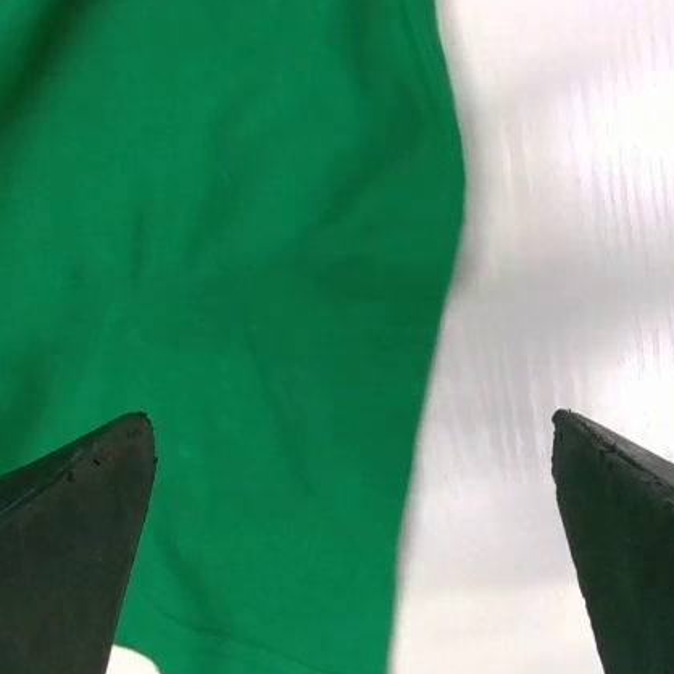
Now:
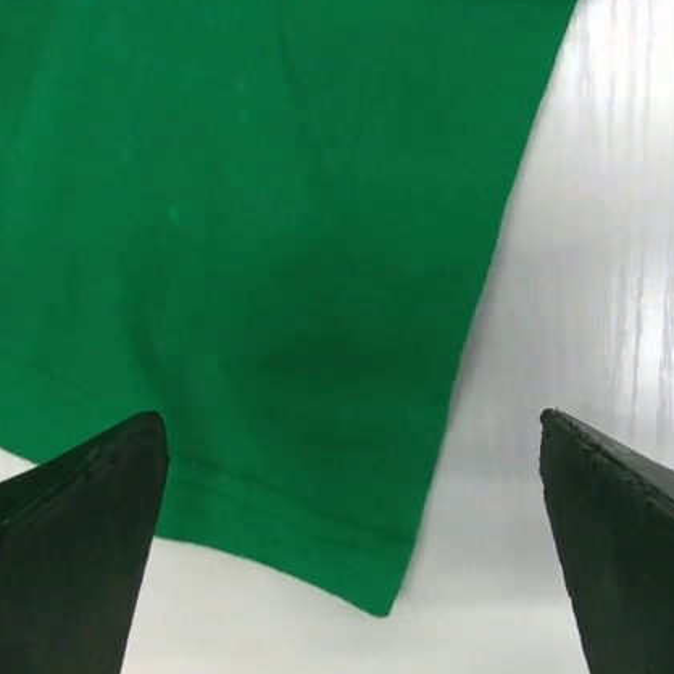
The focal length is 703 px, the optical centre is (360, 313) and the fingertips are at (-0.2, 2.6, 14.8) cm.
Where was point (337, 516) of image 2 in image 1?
[322, 670]
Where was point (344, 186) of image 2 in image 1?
[300, 427]
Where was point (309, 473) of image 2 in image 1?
[297, 637]
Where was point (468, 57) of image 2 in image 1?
[375, 337]
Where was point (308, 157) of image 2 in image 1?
[273, 409]
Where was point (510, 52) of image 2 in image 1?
[403, 333]
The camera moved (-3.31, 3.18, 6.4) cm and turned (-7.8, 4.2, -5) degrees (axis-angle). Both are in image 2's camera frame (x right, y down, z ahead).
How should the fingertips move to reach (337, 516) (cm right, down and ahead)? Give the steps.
In image 1: (322, 670)
Lens distortion: small
Corrected for the turn = (322, 670) rotated by (7.8, -4.2, 5) degrees = (248, 553)
Parallax in x = 248 - 337 = -89 px
Pixels from centre = 248 - 360 = -112 px
Depth = (focal length * move right - pixels from centre * move ahead) / parallax = (703 * (-3.31) - (-112) * 6.4) / (-89) = (-2326.93 - (-716.8)) / (-89) = -1610.13 / (-89) = 18.1 cm
Right of the camera = (x - centre x) * depth / focal length = (337 - 360) * 18.1 / 703 = -0.6 cm
Down from the camera = (y - centre y) * depth / focal length = (516 - 313) * 18.1 / 703 = 5.2 cm
Offset = (right, down, depth) - fingertips = (-0.6, 5.2, 18.1) - (-0.2, 2.6, 14.8) = (-0.4, 2.6, 3.3) cm
Between the fingers? no
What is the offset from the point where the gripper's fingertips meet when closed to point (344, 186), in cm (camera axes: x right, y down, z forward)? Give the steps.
In image 1: (300, 427)
Lens distortion: small
Corrected for the turn = (300, 427) rotated by (7.8, -4.2, 5) degrees = (243, 323)
Parallax in y = 323 - 186 = 137 px
Pixels from centre = 323 - 313 = 10 px
Depth = (focal length * move down - pixels from centre * move ahead) / parallax = (703 * 3.18 - 10 * 6.4) / 137 = (2235.54 - 64) / 137 = 2171.54 / 137 = 15.9 cm
Right of the camera = (x - centre x) * depth / focal length = (344 - 360) * 15.9 / 703 = -0.4 cm
Down from the camera = (y - centre y) * depth / focal length = (186 - 313) * 15.9 / 703 = -2.9 cm
Offset = (right, down, depth) - fingertips = (-0.4, -2.9, 15.9) - (-0.2, 2.6, 14.8) = (-0.2, -5.5, 1.1) cm
Between the fingers? no
